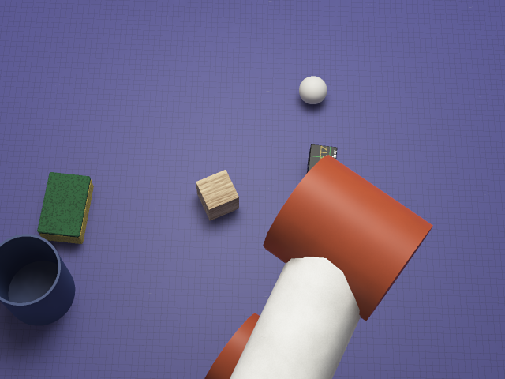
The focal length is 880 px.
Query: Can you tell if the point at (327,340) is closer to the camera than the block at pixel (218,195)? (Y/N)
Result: Y
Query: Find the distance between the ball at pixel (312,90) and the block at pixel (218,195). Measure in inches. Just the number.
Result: 8.1
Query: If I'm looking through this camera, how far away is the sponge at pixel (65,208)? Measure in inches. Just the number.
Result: 45.4
